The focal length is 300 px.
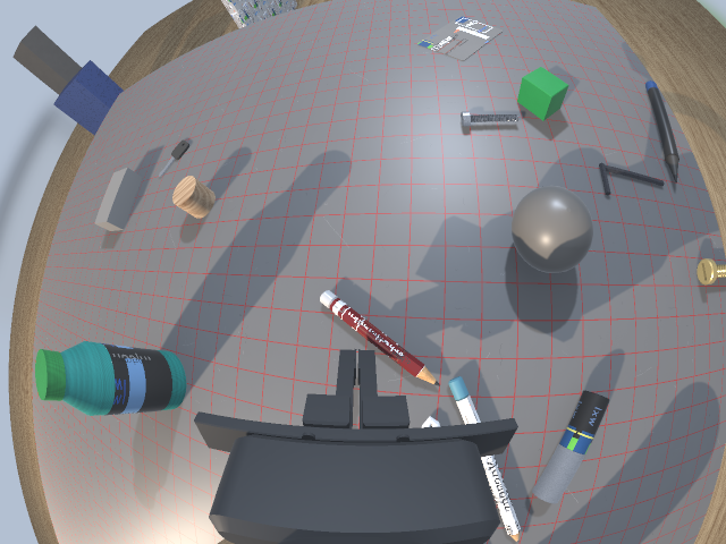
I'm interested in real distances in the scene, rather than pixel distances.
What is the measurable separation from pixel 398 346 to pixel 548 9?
1.425 ft

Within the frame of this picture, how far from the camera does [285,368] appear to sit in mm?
175

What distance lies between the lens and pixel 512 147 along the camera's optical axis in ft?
0.590

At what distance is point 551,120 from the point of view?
0.585 feet

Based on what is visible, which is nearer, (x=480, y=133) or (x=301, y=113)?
(x=480, y=133)

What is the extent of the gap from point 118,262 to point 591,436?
42.4 centimetres

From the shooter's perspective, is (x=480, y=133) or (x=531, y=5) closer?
(x=480, y=133)

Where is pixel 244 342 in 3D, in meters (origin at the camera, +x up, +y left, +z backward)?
(-0.048, 0.080, -0.187)

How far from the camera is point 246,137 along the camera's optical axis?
0.241m

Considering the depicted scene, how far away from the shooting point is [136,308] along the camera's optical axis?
0.729 ft

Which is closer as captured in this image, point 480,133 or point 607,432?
point 607,432

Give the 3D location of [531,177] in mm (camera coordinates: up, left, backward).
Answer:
(64, -113, -171)

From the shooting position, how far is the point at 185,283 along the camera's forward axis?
0.213 meters

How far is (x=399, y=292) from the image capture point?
0.172 metres

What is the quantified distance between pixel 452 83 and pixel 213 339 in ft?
0.906

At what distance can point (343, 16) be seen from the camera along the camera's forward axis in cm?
27.7

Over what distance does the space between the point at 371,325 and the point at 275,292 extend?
7.0 centimetres
